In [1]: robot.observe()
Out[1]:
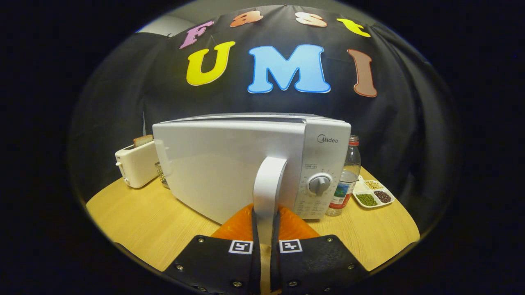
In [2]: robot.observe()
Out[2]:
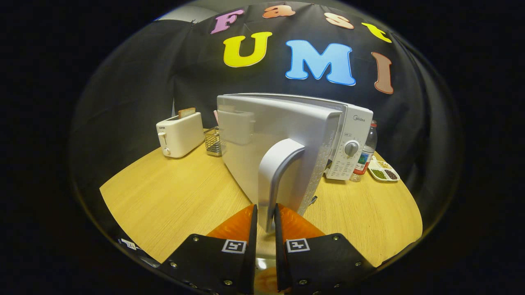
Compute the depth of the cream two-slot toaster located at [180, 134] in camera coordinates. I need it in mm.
Approx. 432 millimeters

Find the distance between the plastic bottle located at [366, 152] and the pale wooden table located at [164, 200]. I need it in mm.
Approx. 566 millimeters

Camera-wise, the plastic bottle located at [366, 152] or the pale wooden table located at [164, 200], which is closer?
The pale wooden table

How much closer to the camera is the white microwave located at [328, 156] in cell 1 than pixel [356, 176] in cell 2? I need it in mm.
164 millimeters

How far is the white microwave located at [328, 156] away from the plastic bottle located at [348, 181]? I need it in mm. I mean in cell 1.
Approx. 96 millimeters

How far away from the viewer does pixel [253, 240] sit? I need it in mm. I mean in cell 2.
Approx. 75 millimeters

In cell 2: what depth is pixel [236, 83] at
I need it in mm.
Approx. 649 millimeters

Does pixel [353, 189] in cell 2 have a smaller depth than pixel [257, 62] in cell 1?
Yep

